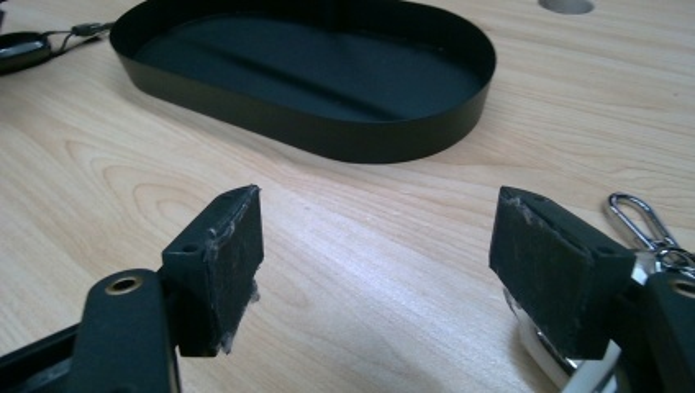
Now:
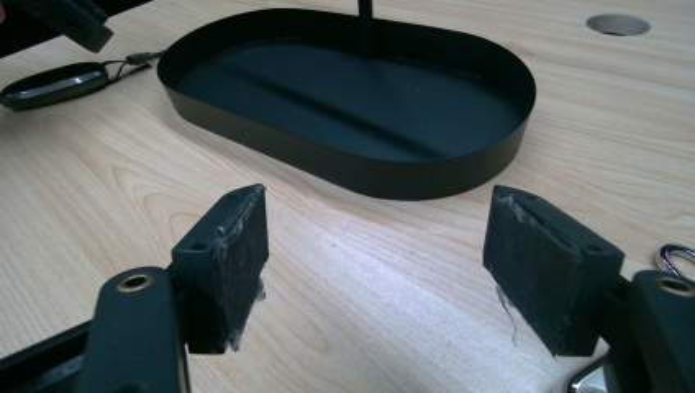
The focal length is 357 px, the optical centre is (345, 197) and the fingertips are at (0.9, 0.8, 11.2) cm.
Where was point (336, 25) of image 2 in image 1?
out of view
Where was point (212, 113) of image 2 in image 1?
[174, 83]
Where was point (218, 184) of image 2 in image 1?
[184, 154]
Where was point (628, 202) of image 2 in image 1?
[579, 159]
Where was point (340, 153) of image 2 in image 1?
[310, 117]
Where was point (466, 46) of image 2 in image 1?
[430, 20]
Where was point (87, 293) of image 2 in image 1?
[45, 269]
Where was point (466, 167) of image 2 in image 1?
[432, 130]
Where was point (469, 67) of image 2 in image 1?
[432, 41]
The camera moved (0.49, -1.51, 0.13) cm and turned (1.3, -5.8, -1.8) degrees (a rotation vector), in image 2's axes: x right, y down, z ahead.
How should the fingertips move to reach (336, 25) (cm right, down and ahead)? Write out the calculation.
Same point in image 1: out of view, so can't triangulate
Depth ≈ 32.0 cm
Right of the camera ≈ -0.8 cm
Down from the camera ≈ -15.6 cm
From the fingertips = (right, down, depth) - fingertips = (-0.8, -15.6, 32.0) - (0.9, 0.8, 11.2) = (-1.7, -16.4, 20.8) cm
Would the fingertips close on that exact spot? no
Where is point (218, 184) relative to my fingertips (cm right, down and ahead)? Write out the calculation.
Same point in image 1: (184, 154)
Lens distortion: small
With the camera's turn undone = (184, 154) rotated by (-1.3, 5.8, 1.8) degrees = (227, 159)
Disparity in y = 159 - 184 = -25 px
Pixels from centre = 159 - 197 = -38 px
Depth = (focal length × move down - pixels from centre × move ahead) / disparity = (357 × (-1.51) - (-38) × 0.13) / (-25) = (-539.07 - (-4.94)) / (-25) = -534.13 / (-25) = 21.4 cm
Right of the camera = (x - centre x) × depth / focal length = (218 - 345) × 21.4 / 357 = -7.6 cm
Down from the camera = (y - centre y) × depth / focal length = (184 - 197) × 21.4 / 357 = -0.8 cm
From the fingertips = (right, down, depth) - fingertips = (-7.6, -0.8, 21.4) - (0.9, 0.8, 11.2) = (-8.5, -1.6, 10.2) cm
Would the fingertips close on that exact spot? no
